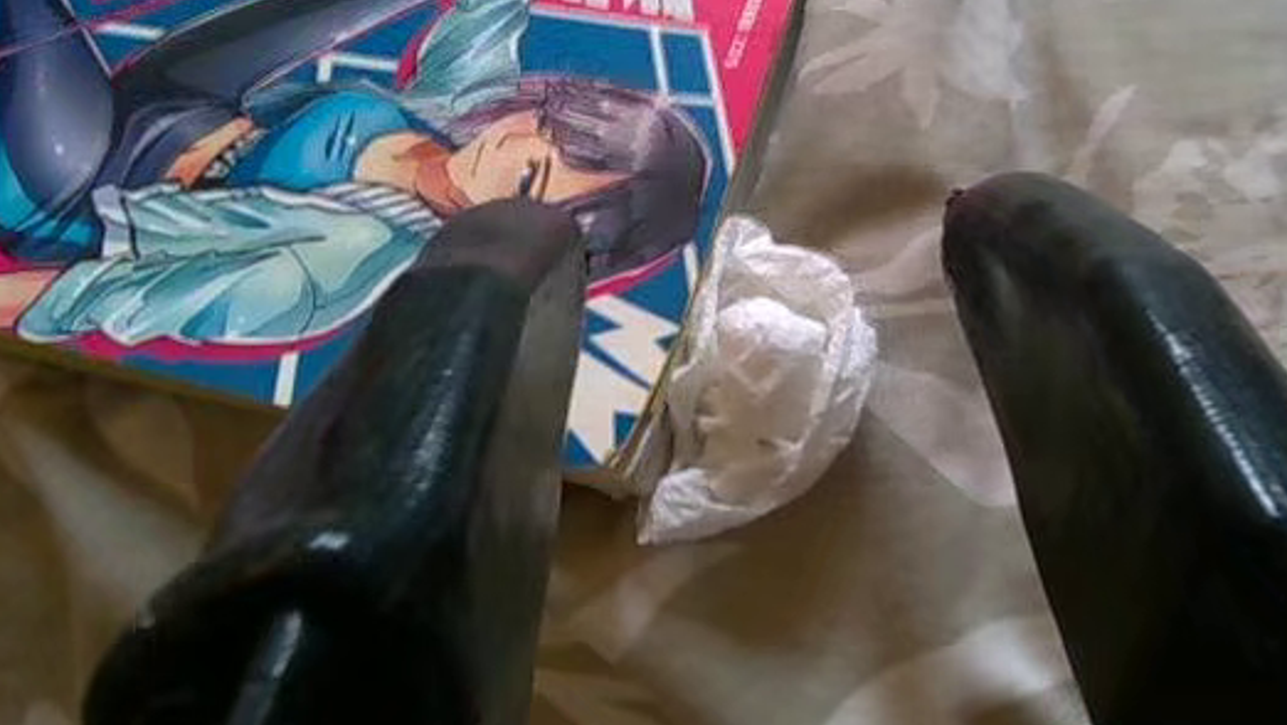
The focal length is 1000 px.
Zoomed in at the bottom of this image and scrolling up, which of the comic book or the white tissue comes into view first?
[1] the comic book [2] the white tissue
[2] the white tissue
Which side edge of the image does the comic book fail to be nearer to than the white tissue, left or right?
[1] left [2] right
[2] right
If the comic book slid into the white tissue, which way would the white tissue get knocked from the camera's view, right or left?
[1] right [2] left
[1] right
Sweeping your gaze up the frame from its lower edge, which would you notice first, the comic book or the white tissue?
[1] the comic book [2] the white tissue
[2] the white tissue
